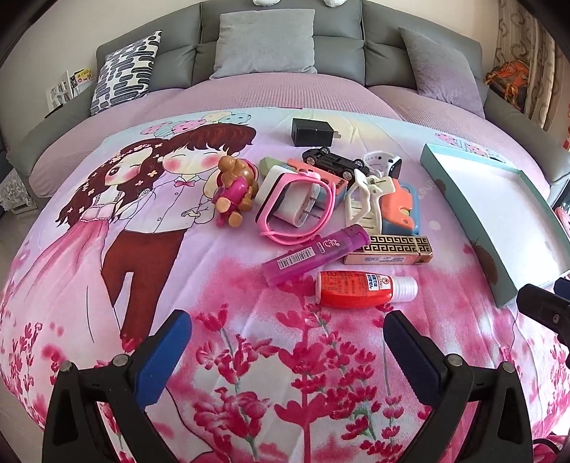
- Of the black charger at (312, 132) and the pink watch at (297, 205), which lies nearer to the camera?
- the pink watch
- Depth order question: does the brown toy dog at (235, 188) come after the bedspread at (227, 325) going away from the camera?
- yes
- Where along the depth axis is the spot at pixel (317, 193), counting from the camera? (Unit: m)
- 0.198 m
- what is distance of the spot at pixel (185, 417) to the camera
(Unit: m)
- 0.091 m
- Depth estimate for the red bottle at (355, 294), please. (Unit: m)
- 0.137 m
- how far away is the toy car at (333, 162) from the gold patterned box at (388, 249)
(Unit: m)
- 0.112 m
